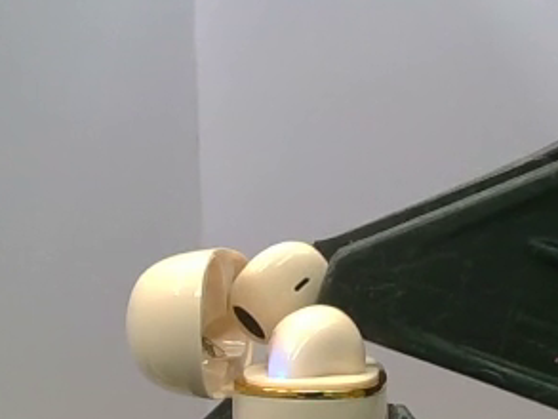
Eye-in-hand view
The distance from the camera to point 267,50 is 861 millimeters.
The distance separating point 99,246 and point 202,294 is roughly 716 millimeters.
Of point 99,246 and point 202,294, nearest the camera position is point 202,294.
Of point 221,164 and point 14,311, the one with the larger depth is point 221,164.
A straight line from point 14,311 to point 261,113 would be 343 millimeters long.
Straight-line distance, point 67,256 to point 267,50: 313 millimeters.
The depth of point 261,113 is 872 millimeters.
